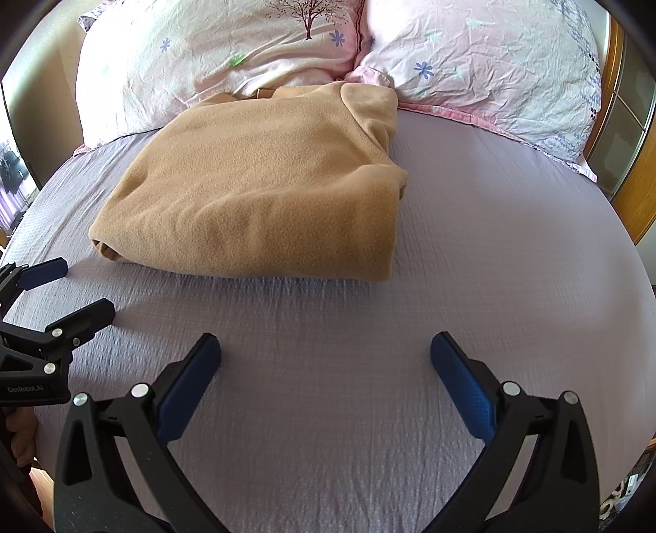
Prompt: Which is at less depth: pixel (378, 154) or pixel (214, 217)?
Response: Pixel (214, 217)

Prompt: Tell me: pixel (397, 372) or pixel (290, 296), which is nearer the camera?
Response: Pixel (397, 372)

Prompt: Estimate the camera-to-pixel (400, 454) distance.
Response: ~3.5in

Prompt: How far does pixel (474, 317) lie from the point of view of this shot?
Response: ~4.8in

